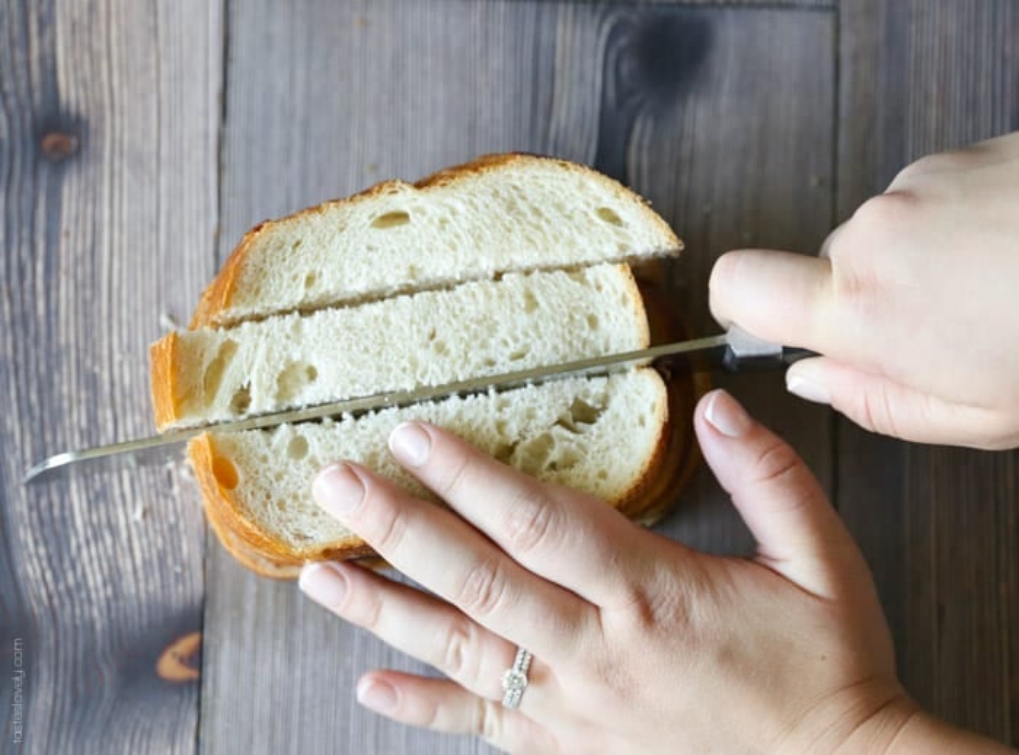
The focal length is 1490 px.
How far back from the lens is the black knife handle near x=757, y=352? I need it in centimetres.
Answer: 42.7 cm
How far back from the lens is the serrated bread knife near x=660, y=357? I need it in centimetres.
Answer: 44.6 cm
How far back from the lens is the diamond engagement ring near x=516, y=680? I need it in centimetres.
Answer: 43.8 cm
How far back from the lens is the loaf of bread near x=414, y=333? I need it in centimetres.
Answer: 44.3 cm
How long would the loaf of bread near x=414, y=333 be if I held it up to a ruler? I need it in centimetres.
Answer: 16.6 cm
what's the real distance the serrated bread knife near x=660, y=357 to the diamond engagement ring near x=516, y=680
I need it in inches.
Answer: 4.1 in
